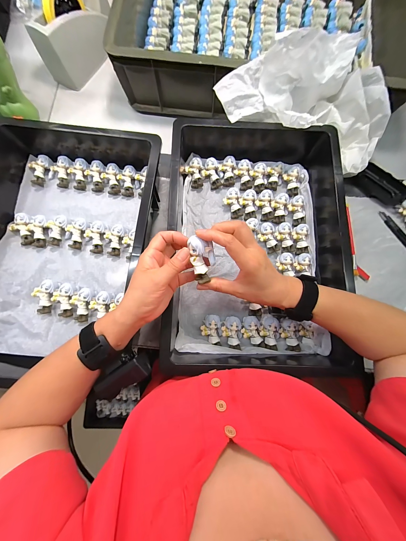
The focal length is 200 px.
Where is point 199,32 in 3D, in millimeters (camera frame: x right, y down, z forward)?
(-9, -577, 476)

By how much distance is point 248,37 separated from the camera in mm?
474

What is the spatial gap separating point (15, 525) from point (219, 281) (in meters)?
0.271

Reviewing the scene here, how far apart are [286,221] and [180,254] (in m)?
0.294

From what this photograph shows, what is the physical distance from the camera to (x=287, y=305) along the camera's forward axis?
268mm

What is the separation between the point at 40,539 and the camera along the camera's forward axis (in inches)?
5.71

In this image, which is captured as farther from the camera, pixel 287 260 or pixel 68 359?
pixel 287 260

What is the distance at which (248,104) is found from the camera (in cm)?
36.0

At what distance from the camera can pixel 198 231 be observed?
0.239m

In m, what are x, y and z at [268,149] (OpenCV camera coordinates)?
(0.148, -0.274, 0.442)

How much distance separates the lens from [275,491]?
160 mm

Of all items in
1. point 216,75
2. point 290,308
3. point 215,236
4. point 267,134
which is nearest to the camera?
point 215,236

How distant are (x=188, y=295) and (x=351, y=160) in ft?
1.425

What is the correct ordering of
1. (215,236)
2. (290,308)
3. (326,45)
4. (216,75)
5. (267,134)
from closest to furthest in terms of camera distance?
1. (215,236)
2. (290,308)
3. (326,45)
4. (216,75)
5. (267,134)

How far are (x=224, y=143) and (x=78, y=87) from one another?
383mm

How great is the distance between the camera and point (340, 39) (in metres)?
0.314

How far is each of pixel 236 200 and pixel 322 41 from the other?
0.262 m

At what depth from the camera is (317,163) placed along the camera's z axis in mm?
424

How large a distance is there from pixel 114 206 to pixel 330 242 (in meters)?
0.454

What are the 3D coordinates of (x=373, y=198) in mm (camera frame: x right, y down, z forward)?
(384, -162, 443)

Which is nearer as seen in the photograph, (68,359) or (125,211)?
(68,359)

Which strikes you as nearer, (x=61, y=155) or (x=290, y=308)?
(x=290, y=308)

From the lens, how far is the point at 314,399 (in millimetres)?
205
